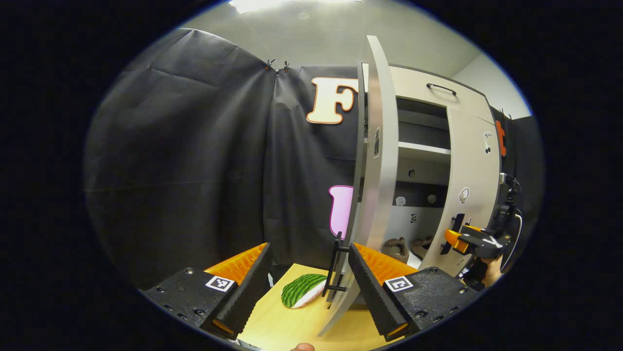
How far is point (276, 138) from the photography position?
29.30 inches

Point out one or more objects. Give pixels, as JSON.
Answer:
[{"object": "ceiling lamp", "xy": [253, 4]}]

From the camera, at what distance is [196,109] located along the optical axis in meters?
0.36

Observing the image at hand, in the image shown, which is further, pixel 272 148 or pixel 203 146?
pixel 272 148

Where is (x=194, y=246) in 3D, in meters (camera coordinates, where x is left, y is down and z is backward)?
(0.391, 0.256, -0.362)

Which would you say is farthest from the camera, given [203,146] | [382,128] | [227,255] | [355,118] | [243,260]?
[355,118]

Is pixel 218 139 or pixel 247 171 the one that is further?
pixel 247 171

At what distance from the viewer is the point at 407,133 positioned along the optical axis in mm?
577

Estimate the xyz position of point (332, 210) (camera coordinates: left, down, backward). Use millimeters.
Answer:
(-98, 169, -714)

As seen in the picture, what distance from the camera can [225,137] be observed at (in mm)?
505

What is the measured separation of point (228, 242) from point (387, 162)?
2.108ft

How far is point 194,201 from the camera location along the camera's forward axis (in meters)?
0.39

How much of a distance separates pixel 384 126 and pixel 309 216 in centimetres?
68.2

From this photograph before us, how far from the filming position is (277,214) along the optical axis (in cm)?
74.7

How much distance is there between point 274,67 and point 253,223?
105.5 cm

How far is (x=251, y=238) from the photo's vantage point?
659 mm

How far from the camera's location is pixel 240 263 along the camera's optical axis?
94 mm

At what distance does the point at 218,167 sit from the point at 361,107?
0.52 meters
